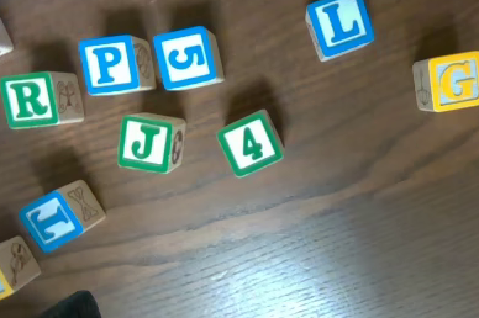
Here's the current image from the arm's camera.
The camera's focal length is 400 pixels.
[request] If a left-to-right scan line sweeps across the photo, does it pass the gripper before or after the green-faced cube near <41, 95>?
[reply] after
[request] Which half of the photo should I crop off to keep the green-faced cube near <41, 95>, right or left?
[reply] right
